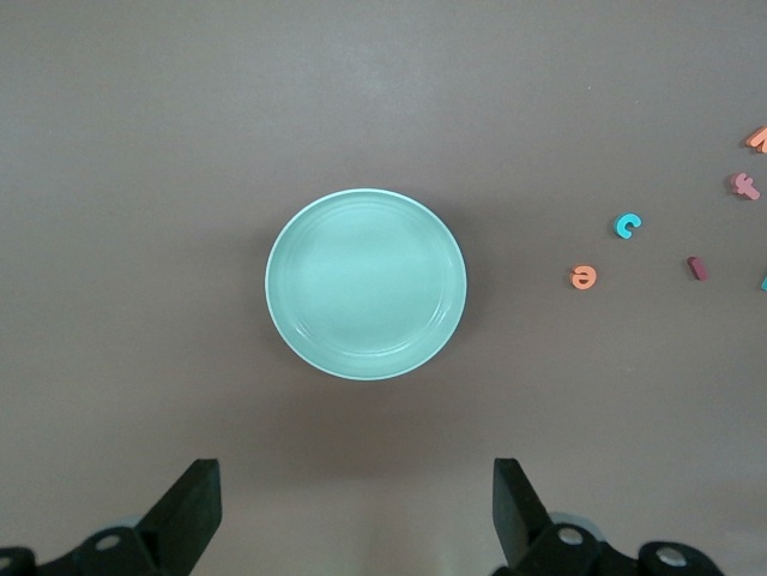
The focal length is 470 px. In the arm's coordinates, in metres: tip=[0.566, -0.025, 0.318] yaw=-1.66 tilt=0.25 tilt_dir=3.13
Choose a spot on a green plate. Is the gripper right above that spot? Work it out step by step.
Green plate: pixel (366, 270)
Where the gripper would land: (369, 248)
Error right in the image ≈ -0.004 m
Error up in the image ≈ -0.022 m
Image right, in the arm's axes = (cos(yaw), sin(yaw)) = (cos(-1.66), sin(-1.66)) = (-0.089, -0.996)
Image up, in the arm's axes = (-sin(yaw), cos(yaw)) = (0.996, -0.089)
Move = error right × image right + error up × image up = -0.004 × (-0.089, -0.996) + (-0.022) × (0.996, -0.089) = (-0.022, 0.006) m
Goal = tip + move = (0.566, -0.025) + (-0.022, 0.006) = (0.544, -0.019) m
Length of the move = √((-0.022)² + 0.006²) = 0.023 m
Lined up (within 0.02 m)? 0.023 ≥ 0.02, so no
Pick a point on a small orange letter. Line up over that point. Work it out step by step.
Small orange letter: pixel (584, 275)
Where the gripper would land: (369, 248)
Error right in the image ≈ 0.222 m
Error up in the image ≈ -0.035 m
Image right, in the arm's axes = (cos(yaw), sin(yaw)) = (cos(-1.66), sin(-1.66)) = (-0.089, -0.996)
Image up, in the arm's axes = (-sin(yaw), cos(yaw)) = (0.996, -0.089)
Move = error right × image right + error up × image up = 0.222 × (-0.089, -0.996) + (-0.035) × (0.996, -0.089) = (-0.055, -0.218) m
Goal = tip + move = (0.566, -0.025) + (-0.055, -0.218) = (0.511, -0.243) m
Length of the move = √((-0.055)² + (-0.218)²) = 0.225 m
Lined up to begin with (within 0.02 m)? 0.225 ≥ 0.02, so no
